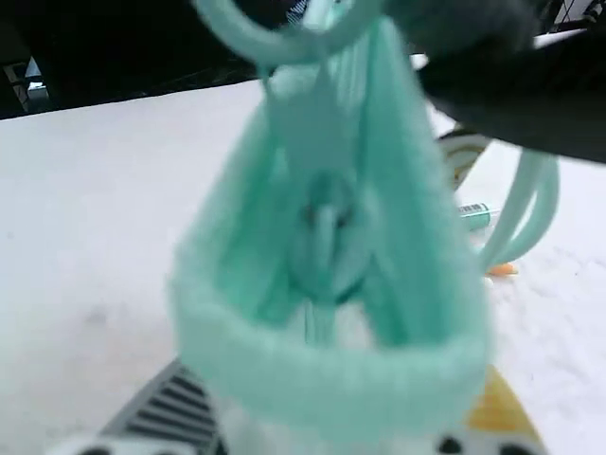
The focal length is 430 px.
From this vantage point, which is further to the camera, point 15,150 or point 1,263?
point 15,150

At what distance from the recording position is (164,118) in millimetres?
446

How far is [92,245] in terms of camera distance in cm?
32.6

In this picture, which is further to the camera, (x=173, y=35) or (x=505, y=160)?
(x=173, y=35)

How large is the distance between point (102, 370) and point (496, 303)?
0.853 ft

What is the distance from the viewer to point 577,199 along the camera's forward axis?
1.238 feet

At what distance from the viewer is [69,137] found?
420 mm

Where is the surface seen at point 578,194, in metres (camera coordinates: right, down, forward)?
(0.243, -0.029, 0.382)

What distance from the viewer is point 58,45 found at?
62.3 centimetres

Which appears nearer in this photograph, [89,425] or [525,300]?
[89,425]

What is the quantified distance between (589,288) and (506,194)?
0.104 metres

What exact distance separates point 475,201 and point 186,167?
26.0cm

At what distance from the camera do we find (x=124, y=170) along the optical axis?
38.8 cm

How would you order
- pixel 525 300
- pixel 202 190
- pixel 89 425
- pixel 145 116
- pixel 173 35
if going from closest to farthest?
pixel 89 425, pixel 525 300, pixel 202 190, pixel 145 116, pixel 173 35

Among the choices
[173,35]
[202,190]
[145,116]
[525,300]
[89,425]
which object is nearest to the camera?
[89,425]

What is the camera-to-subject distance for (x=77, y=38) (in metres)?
0.614

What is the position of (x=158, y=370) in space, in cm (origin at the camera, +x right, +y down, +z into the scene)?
(-8.7, 8.5, 25.7)

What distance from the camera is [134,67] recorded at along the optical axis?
0.662m

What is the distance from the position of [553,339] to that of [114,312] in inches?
11.40

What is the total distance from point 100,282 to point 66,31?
0.477 metres

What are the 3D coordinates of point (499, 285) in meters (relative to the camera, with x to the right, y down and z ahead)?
(0.140, 0.042, 0.309)

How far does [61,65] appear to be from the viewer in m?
0.653

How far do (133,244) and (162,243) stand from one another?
0.021 metres
